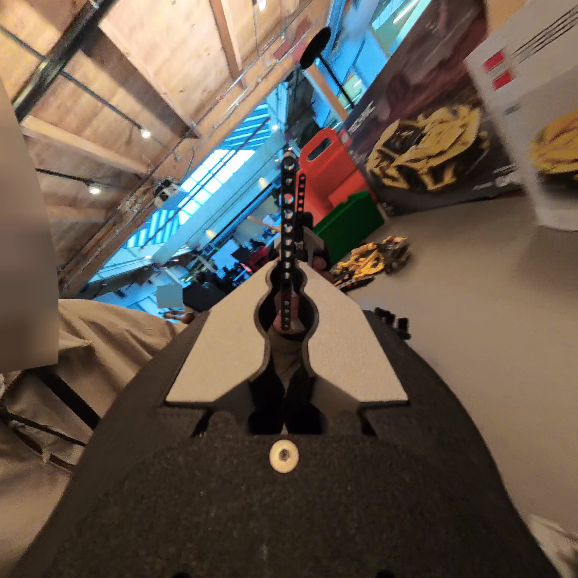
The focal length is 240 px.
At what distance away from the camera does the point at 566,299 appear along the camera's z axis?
0.635 ft

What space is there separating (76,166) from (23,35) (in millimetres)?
1715

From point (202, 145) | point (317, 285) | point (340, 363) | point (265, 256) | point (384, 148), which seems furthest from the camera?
point (202, 145)

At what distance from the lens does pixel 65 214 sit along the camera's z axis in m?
3.707

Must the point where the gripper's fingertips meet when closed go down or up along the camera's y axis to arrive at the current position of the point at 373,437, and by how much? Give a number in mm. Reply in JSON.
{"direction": "down", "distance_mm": 50}

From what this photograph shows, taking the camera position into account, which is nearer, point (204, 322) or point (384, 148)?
point (204, 322)

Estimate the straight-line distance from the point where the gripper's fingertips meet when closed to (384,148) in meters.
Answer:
0.489

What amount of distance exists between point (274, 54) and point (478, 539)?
5.844 meters

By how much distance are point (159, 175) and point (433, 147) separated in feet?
17.566

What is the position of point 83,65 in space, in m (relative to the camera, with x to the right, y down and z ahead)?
(-2.128, -2.318, 2.515)

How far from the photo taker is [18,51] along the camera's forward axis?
2.038 metres

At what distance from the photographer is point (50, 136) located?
2.577 meters

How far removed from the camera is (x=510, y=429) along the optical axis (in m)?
0.158

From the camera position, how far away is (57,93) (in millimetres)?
2553

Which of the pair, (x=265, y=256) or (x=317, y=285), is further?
(x=265, y=256)

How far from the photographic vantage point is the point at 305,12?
4.001 m

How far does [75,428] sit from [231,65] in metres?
5.350

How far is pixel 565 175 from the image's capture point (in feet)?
0.699

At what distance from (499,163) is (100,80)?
4.075 meters

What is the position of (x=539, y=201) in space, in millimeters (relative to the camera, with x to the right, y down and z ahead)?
(256, -90, 248)

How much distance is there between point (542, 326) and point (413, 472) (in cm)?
22.7

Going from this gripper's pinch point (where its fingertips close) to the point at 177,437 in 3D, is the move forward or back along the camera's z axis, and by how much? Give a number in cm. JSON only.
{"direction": "back", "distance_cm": 9.6}

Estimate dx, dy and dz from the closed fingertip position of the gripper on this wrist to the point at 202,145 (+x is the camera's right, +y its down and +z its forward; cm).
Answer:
(-166.0, -273.4, 448.6)

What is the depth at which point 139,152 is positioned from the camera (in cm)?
410.7

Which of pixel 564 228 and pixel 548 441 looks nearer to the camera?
pixel 548 441

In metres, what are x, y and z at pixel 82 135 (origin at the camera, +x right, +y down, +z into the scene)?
(-2.682, -1.990, 3.152)

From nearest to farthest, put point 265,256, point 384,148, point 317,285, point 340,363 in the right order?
point 340,363
point 317,285
point 384,148
point 265,256
